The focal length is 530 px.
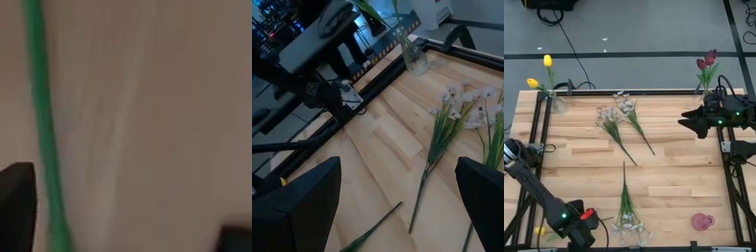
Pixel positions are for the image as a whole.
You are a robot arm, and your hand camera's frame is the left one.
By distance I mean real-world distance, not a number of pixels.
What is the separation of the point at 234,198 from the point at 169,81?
4.9cm

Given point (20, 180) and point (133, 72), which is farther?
point (133, 72)

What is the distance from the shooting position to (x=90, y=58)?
0.154 m

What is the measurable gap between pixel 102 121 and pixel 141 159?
18 millimetres

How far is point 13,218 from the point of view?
8.8cm

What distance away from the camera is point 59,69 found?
6.03 inches

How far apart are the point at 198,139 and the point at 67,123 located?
0.042 m

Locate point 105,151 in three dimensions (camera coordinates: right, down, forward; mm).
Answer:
(-6, 8, 165)

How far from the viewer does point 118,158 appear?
0.167 meters

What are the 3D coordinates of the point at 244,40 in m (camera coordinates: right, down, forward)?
(0.036, -0.026, 0.160)

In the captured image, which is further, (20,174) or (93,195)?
(93,195)

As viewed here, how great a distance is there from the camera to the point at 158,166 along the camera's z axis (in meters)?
0.171

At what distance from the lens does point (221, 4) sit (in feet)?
0.506

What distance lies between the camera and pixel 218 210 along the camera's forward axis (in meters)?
0.181

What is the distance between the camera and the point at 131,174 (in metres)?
0.170
